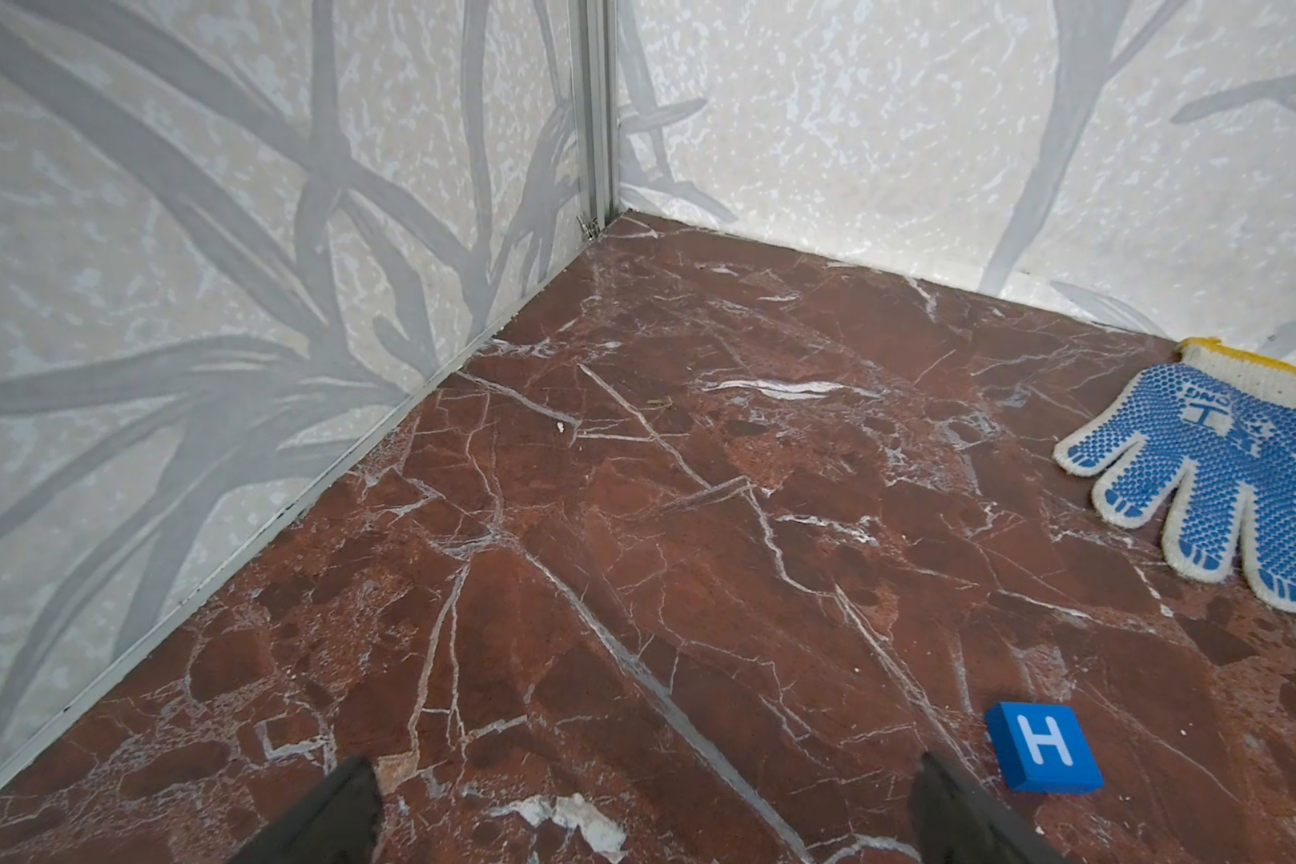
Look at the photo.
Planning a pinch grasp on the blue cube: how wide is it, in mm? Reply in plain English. The true width of the blue cube is 35 mm.
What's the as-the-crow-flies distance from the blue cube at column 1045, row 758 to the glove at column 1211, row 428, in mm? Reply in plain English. The distance from the blue cube at column 1045, row 758 to the glove at column 1211, row 428 is 277 mm.
